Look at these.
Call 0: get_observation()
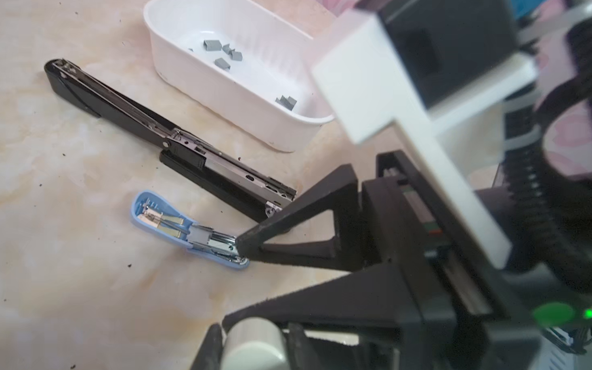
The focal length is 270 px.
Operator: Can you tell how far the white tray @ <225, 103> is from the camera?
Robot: 302 mm
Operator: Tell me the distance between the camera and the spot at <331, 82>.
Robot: 75 mm
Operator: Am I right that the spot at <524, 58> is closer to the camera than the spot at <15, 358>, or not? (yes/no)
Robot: yes
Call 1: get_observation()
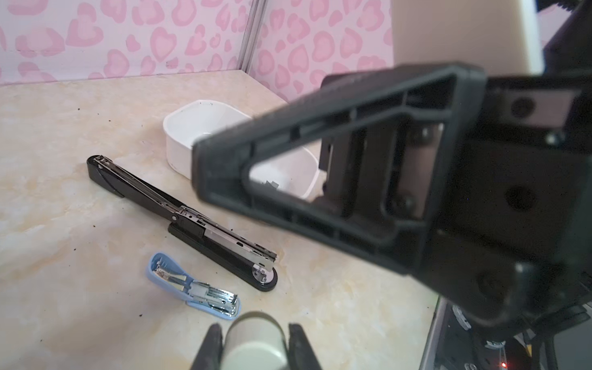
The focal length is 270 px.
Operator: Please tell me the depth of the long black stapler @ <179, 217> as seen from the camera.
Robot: 323 mm
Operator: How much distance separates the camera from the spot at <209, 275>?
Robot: 314 mm
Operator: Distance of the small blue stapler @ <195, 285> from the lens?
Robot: 283 mm
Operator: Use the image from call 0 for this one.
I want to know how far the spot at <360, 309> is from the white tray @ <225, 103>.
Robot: 264 mm
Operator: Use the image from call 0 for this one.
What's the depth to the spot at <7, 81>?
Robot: 233 mm
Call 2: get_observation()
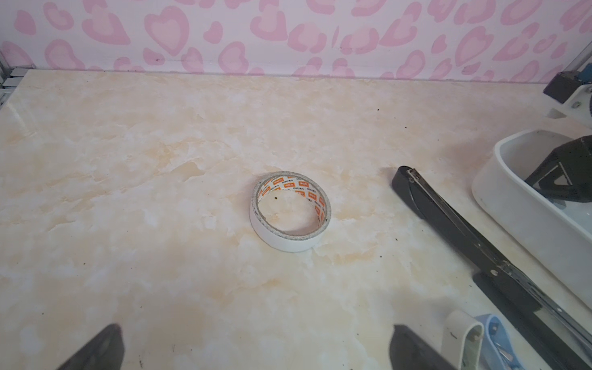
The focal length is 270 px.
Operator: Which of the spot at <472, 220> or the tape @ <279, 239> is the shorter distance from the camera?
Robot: the tape @ <279, 239>
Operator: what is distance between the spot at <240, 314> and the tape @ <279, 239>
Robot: 78 mm
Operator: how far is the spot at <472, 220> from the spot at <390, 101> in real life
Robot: 242 mm
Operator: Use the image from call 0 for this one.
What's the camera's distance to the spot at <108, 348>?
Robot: 172 mm
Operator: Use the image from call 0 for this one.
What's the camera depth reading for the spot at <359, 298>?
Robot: 98 mm
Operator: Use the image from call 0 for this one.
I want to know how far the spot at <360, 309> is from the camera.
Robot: 95 mm
